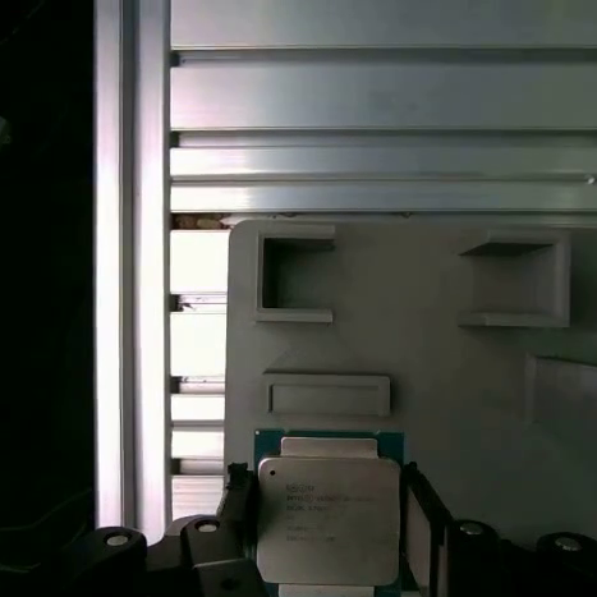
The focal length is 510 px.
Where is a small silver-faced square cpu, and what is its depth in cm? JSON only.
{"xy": [329, 492], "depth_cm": 14.3}
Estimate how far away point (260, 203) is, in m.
0.247
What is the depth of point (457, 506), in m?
0.238
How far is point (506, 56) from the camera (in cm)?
24.3
